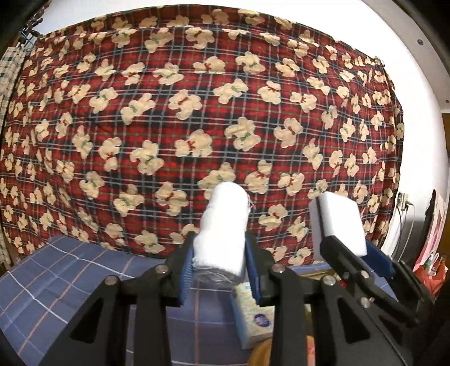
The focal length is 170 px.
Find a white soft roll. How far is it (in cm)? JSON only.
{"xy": [219, 244], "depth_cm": 9.8}
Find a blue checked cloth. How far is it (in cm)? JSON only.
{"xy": [196, 324], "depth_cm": 22.7}
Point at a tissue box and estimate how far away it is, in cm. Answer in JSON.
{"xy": [253, 320], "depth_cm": 19.9}
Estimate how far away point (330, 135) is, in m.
0.39
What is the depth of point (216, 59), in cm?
32.4
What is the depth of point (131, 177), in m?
0.33
